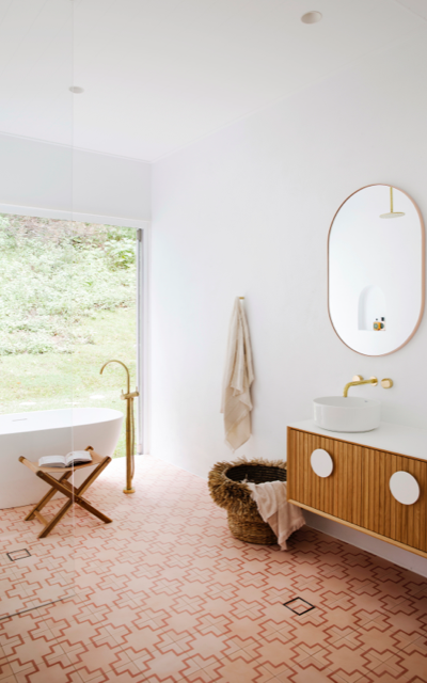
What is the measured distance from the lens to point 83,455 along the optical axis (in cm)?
308

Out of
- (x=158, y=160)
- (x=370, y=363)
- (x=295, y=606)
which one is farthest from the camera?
(x=158, y=160)

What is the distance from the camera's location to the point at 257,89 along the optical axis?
320 centimetres

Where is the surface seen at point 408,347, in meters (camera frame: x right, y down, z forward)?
(1.01, 0.03, 2.65)

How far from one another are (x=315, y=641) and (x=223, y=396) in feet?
5.78

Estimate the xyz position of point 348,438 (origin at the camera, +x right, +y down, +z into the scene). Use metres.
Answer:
(0.64, 0.46, 2.43)

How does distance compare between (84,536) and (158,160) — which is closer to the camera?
(84,536)

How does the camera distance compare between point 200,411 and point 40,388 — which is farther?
point 200,411

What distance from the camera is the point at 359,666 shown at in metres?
2.00

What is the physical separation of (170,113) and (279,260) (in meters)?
1.31

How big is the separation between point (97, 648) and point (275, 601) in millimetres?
849

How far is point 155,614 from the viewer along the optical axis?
7.73ft

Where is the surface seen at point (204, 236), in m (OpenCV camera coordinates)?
(-0.07, -0.85, 4.14)

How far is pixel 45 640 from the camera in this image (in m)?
2.16

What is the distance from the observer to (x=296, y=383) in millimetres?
3332

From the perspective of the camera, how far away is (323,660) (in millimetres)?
2035

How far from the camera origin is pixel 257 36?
2.60 m

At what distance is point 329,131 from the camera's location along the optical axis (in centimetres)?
304

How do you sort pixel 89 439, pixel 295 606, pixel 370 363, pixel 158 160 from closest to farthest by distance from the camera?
pixel 295 606
pixel 370 363
pixel 89 439
pixel 158 160

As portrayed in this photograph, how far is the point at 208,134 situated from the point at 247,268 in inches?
45.8

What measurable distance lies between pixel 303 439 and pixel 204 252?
6.62ft

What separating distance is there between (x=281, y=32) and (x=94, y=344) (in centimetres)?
372

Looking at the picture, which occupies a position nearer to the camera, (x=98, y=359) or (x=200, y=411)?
(x=200, y=411)
